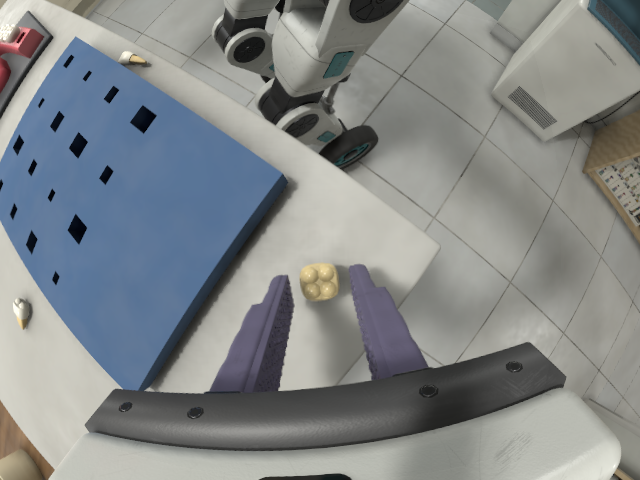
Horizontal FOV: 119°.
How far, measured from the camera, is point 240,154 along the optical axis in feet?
0.746

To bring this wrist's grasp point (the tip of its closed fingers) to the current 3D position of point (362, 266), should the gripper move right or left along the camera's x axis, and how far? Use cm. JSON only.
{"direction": "right", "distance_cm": 2.7}

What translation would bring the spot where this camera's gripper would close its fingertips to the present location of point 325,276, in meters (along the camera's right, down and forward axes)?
(0.003, -0.006, 0.006)

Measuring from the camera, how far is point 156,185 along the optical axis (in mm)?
230

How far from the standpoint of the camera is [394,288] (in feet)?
0.823

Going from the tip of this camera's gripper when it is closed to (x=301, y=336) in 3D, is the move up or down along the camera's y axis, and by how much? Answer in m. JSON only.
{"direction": "down", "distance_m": 0.051}

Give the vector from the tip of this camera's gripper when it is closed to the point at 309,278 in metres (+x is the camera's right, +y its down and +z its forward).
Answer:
(-0.008, -0.005, 0.006)

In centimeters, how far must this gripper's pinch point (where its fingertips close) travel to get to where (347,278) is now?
5.2

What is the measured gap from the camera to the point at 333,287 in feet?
0.697

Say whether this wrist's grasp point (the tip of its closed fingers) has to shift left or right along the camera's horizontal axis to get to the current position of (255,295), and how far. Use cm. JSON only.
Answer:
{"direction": "left", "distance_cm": 5.6}

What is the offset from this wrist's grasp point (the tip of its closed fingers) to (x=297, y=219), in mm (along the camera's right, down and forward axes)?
(-19, -48, 50)

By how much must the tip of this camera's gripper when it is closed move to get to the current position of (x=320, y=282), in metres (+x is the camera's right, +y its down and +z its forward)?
(0.000, -0.001, 0.010)

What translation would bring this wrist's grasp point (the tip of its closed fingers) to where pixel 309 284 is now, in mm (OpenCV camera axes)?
(-8, 0, 9)

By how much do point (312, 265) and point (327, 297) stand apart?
0.025 meters

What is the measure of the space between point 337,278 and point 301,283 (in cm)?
2.6

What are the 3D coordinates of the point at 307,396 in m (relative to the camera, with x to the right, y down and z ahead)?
(-0.003, 0.039, 0.070)

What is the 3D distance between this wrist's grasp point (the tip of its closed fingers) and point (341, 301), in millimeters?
53

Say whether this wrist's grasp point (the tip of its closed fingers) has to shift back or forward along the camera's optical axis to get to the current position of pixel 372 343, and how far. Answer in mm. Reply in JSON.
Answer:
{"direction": "back", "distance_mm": 98}

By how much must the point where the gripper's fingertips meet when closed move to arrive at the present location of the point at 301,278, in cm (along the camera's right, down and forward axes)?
(-1.4, -0.4, 1.0)

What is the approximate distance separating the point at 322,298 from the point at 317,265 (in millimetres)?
24
